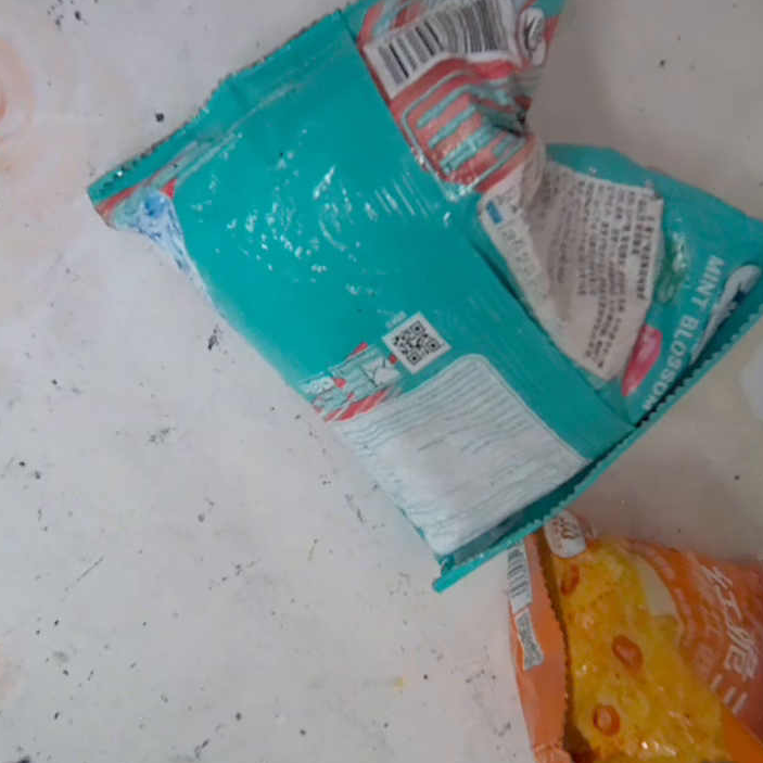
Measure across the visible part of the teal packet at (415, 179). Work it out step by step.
Real span: about 12.9 cm
Edge pixels: (289, 39), (642, 430)
Span in the image = sqrt((642 - 289)^2 + (430 - 39)^2) = 527 px
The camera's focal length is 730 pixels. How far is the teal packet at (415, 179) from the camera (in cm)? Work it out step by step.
Depth = focal length * real span / span in the image = 730 * 12.9 / 527 = 17.9 cm
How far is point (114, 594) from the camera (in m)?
0.22
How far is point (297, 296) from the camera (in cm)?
17.5
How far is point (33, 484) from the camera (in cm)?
20.8
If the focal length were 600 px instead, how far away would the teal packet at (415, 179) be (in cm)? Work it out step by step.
Depth = focal length * real span / span in the image = 600 * 12.9 / 527 = 14.7 cm
